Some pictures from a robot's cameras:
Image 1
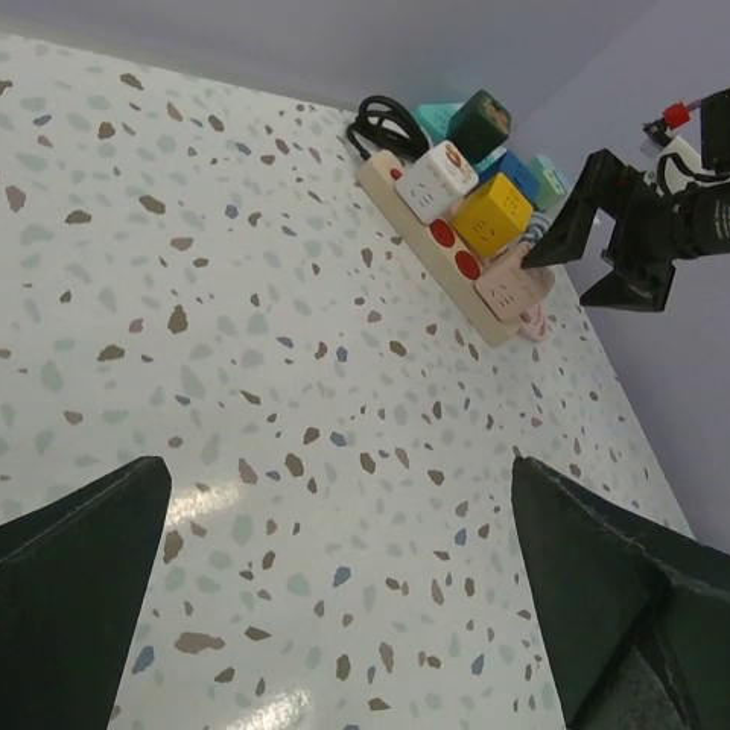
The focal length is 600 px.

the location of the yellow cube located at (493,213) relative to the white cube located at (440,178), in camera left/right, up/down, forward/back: 6.3 centimetres to the right, 2.4 centimetres down and 4.3 centimetres forward
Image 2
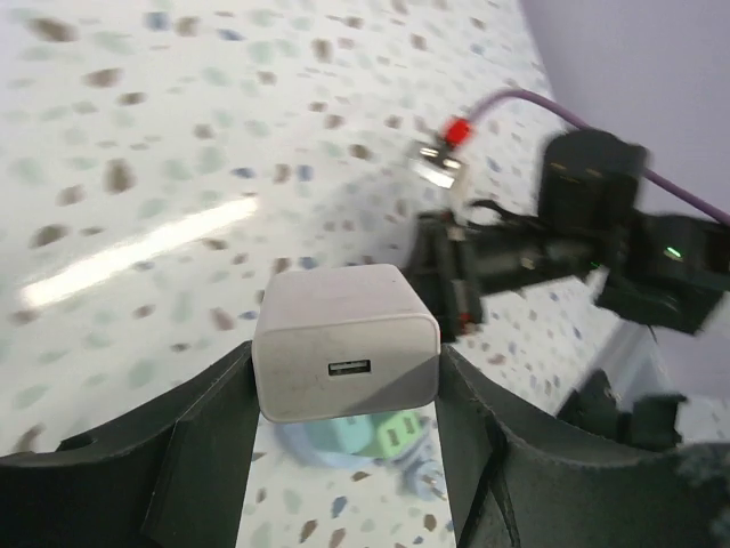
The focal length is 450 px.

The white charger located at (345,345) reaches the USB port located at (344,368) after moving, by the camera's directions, 0.1 centimetres to the left, 0.7 centimetres down and 0.2 centimetres forward.
